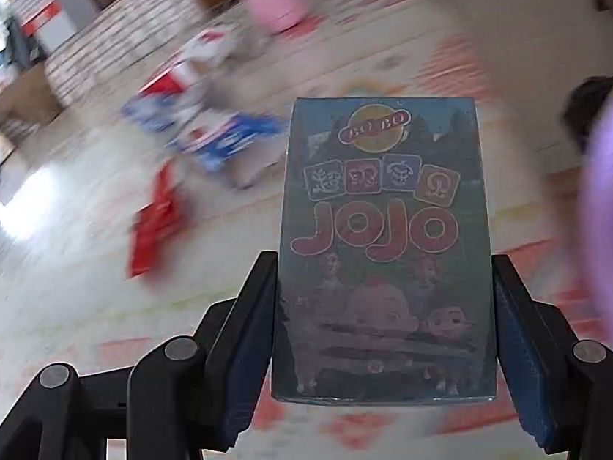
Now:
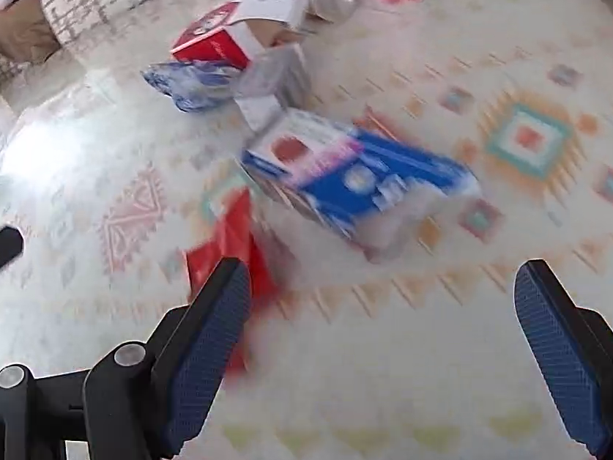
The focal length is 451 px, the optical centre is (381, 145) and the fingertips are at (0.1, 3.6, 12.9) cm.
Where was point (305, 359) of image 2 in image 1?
[196, 260]
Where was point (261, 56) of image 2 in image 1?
[195, 83]
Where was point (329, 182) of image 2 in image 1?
[213, 144]
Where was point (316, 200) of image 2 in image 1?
[205, 155]
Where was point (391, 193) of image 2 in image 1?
[246, 142]
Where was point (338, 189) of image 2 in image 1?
[217, 146]
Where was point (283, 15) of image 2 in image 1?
[210, 53]
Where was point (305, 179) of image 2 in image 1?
[201, 146]
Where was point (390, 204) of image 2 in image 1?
[242, 147]
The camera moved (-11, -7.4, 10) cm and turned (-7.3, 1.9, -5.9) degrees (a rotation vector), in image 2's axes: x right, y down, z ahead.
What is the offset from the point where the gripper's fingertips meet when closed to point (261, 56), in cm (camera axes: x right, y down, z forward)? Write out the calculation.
Match in image 1: (195, 83)
Lens distortion: too large to triangulate
Depth ~ 32.0 cm
Right of the camera ~ -8.9 cm
Down from the camera ~ -6.5 cm
Offset = (right, down, depth) - fingertips = (-8.9, -6.5, 32.0) - (0.1, 3.6, 12.9) = (-9.0, -10.1, 19.1) cm
Is that point where the fingertips would close? no
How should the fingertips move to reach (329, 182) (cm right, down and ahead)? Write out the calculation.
Match in image 1: (213, 144)
Lens distortion: too large to triangulate
Depth ~ 22.2 cm
Right of the camera = (x - centre x) * depth / focal length = (329 - 381) * 22.2 / 451 = -2.6 cm
Down from the camera = (y - centre y) * depth / focal length = (182 - 145) * 22.2 / 451 = 1.8 cm
Offset = (right, down, depth) - fingertips = (-2.6, 1.8, 22.2) - (0.1, 3.6, 12.9) = (-2.7, -1.8, 9.3) cm
Is that point where the fingertips would close? no
